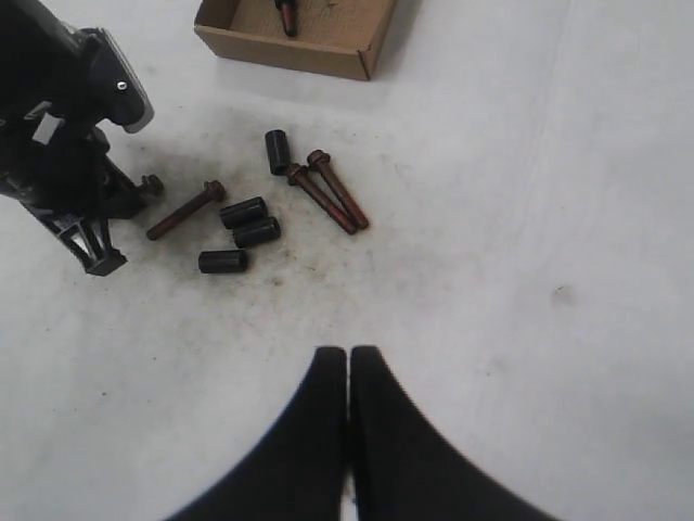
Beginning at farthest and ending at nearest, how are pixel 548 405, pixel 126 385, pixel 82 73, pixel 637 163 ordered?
pixel 126 385
pixel 637 163
pixel 548 405
pixel 82 73

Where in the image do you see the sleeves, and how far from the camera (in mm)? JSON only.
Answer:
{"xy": [245, 211], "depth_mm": 419}

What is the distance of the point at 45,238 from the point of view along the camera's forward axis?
0.471 m

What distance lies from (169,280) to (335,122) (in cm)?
18.8

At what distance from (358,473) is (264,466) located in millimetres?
30

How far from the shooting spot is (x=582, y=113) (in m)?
0.398

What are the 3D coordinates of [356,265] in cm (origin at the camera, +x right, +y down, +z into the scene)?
(0.6, 2.3, 40.2)

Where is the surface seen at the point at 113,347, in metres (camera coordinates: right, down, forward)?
(-0.187, 0.089, 0.426)

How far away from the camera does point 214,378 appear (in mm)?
400

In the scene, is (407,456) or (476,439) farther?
(476,439)

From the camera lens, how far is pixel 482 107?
41.7cm

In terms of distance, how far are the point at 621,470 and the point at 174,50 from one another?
1.605 feet

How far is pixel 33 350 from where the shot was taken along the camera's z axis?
44.1 centimetres

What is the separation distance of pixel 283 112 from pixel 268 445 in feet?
1.328

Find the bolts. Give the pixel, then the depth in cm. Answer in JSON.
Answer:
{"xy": [338, 190], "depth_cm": 41.2}

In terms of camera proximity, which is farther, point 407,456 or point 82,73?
point 82,73

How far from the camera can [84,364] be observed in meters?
0.427

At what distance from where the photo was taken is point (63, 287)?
0.452 meters

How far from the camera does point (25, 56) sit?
0.936 ft
